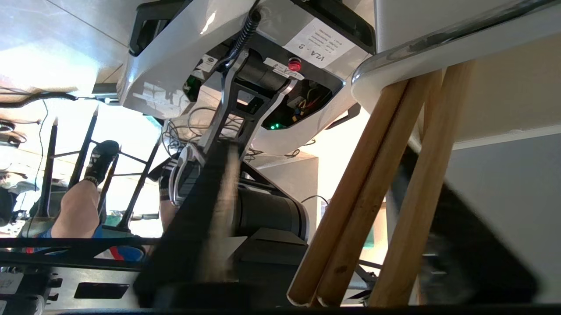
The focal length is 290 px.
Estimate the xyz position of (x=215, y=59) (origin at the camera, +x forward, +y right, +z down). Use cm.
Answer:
(64.8, -14.6, -23.3)

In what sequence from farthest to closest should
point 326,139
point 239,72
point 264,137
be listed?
point 326,139, point 264,137, point 239,72

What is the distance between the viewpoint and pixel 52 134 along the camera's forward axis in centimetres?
153.6

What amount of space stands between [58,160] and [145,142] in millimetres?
454

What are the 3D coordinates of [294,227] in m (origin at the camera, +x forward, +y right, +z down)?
(0.515, 0.026, 0.118)

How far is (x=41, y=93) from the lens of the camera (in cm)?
126.1

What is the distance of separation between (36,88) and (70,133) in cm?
35.3

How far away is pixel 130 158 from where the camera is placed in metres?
1.590

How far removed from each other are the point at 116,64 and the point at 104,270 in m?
0.944

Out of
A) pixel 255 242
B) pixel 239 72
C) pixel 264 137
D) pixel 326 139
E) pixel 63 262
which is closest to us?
pixel 63 262

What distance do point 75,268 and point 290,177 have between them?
149.7 centimetres

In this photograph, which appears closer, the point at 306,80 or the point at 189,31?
the point at 189,31

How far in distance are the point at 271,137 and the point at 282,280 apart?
543 millimetres

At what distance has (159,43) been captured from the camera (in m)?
0.579

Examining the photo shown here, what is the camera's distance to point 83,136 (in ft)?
4.743

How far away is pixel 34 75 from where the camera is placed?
1.134 m

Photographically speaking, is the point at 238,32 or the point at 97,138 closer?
the point at 238,32

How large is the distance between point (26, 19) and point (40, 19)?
48 millimetres

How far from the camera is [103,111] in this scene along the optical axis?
1.329 m

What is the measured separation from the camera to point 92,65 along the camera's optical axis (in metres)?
1.034

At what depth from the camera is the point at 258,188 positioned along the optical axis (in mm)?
597

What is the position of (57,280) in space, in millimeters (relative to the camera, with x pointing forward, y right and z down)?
(307, -240, 129)

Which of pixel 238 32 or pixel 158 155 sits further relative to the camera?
pixel 158 155
